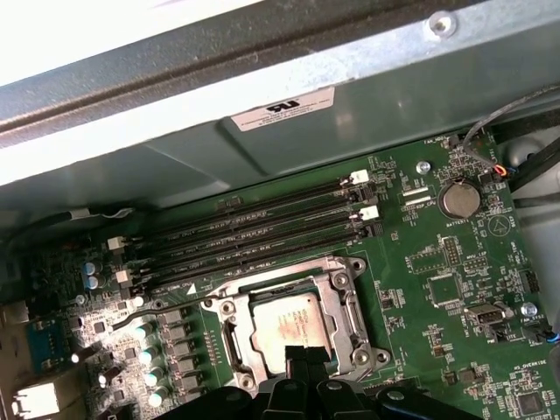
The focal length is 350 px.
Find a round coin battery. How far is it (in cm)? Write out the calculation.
Position in the image: (458, 198)
Edges: (439, 199), (480, 199)
Apparent span = 480 - 439 = 41 px
Real span ≈ 2.2 cm
Distance = focal length × real span / apparent span = 350 × 2.2 / 41 = 18.8 cm
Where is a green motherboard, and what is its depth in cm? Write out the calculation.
Position in the image: (437, 288)
Edges: (46, 316), (533, 274)
Apparent span = √((533 - 46)² + (316 - 274)²) = 489 px
Real span ≈ 29.9 cm
Distance = focal length × real span / apparent span = 350 × 29.9 / 489 = 21.4 cm
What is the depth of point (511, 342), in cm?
19.8
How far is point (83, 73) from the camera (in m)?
0.07
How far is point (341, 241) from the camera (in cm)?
20.6
